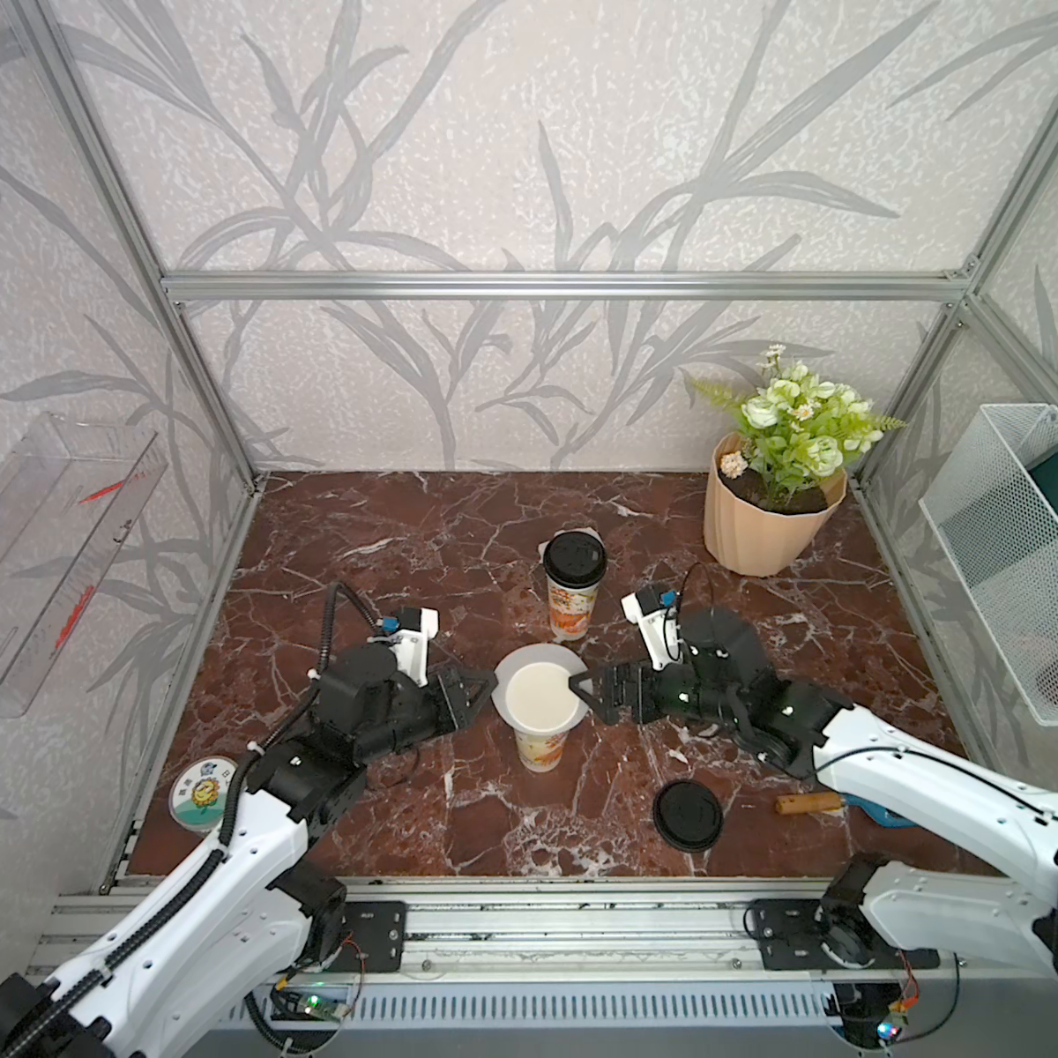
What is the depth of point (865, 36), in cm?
75.2
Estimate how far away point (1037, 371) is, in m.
0.839
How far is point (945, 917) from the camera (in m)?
0.557
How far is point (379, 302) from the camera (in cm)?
100.9
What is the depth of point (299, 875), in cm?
67.2
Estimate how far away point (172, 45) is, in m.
0.749
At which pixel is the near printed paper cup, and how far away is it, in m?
(572, 607), 0.920 m
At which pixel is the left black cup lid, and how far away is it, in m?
(571, 559), 0.881 m
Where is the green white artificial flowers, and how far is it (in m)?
(798, 428), 0.853 m
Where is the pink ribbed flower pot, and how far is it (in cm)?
(747, 533), 98.1 cm
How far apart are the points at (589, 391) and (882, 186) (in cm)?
50.5
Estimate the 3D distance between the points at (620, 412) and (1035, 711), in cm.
73.6
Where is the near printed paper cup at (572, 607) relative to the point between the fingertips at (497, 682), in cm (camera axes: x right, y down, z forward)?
9.9, -7.1, 15.1
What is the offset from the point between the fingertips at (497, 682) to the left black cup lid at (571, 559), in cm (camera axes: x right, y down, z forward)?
9.5, -14.1, 11.2
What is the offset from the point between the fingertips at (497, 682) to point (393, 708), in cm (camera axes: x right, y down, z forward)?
-10.1, 0.1, -10.6
